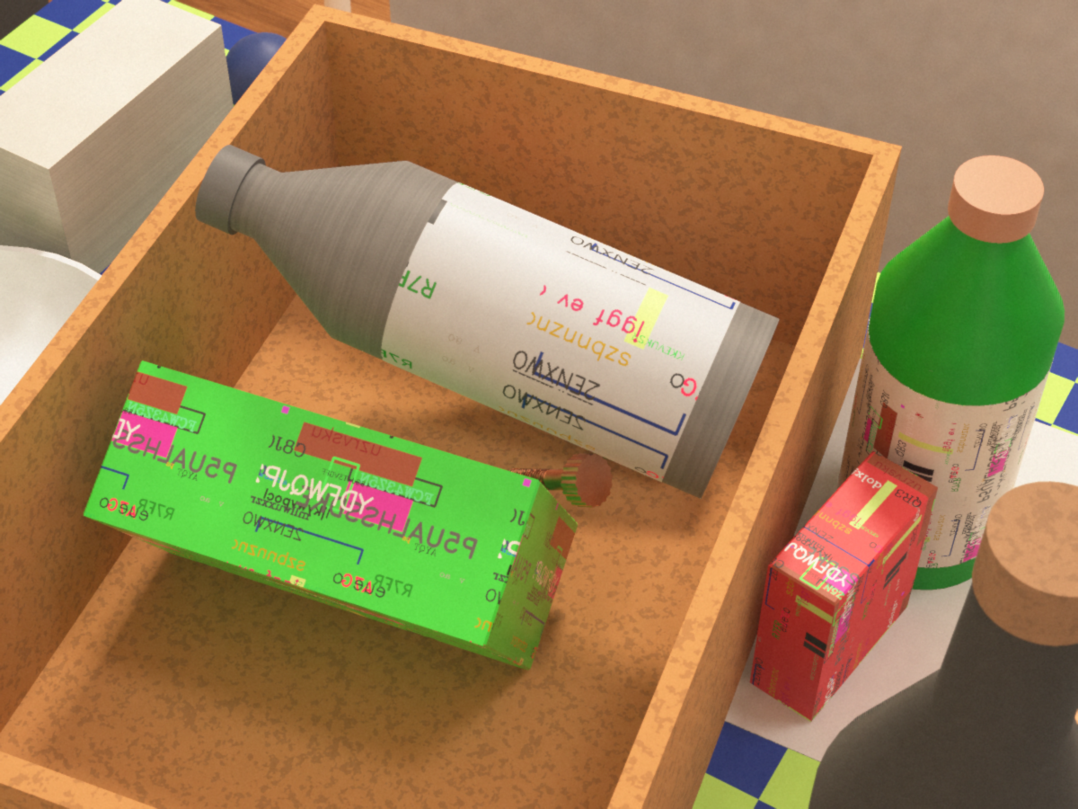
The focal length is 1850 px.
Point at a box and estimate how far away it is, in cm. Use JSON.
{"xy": [335, 513], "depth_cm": 65.1}
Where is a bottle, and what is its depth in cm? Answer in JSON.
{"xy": [504, 307], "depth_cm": 62.9}
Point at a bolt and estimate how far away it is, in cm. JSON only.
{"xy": [577, 479], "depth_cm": 65.4}
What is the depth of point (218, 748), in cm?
68.8
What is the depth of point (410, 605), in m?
0.638
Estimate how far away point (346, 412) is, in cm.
80.1
